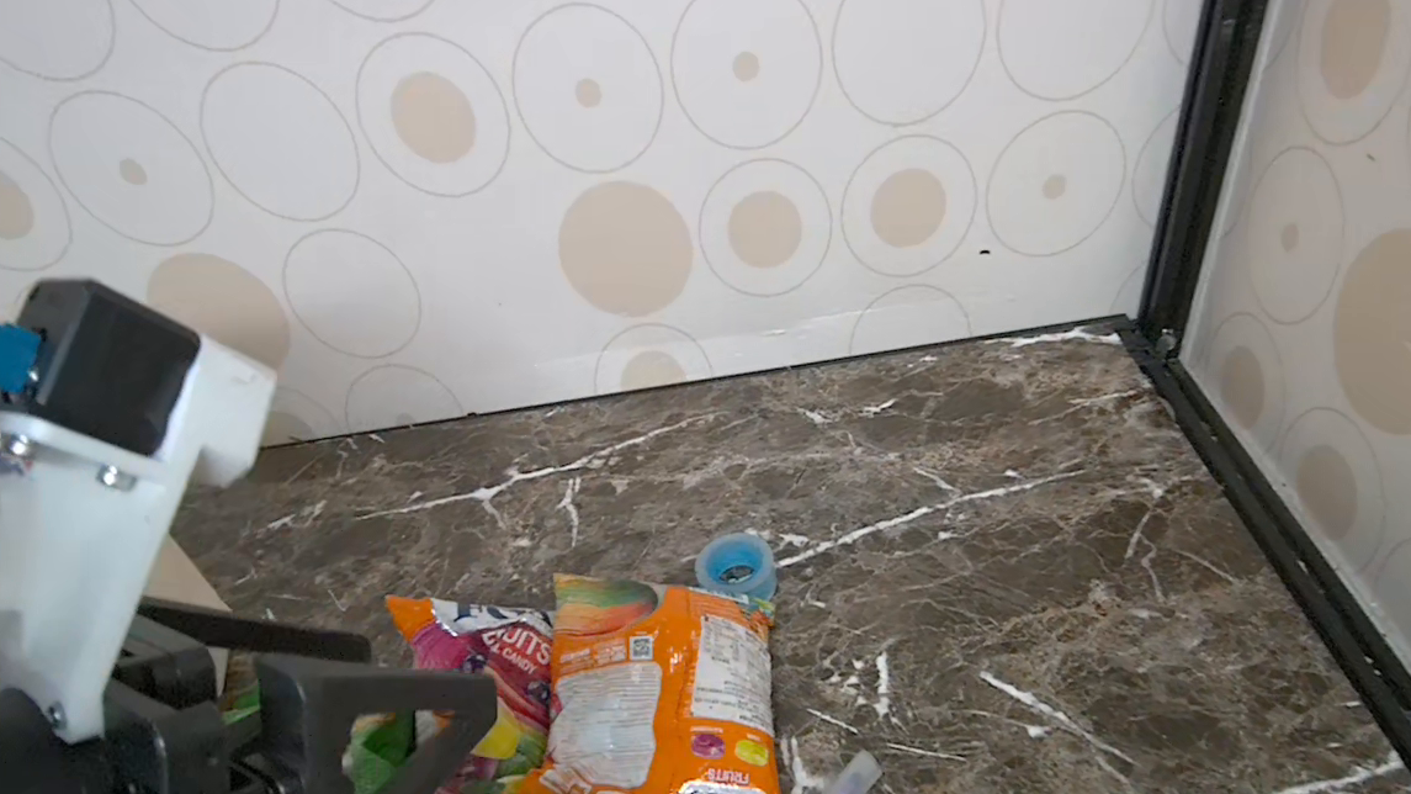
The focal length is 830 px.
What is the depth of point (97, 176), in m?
0.595
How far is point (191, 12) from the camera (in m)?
0.534
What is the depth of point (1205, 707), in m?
0.419
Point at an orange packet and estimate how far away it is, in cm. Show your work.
Pixel: (664, 676)
Endpoints: (553, 694), (773, 720)
Apparent size = sqrt((773 - 553)^2 + (720 - 694)^2) = 222 px
Real size ≈ 11.2 cm
Distance = focal length * real size / apparent size = 830 * 11.2 / 222 = 41.9 cm
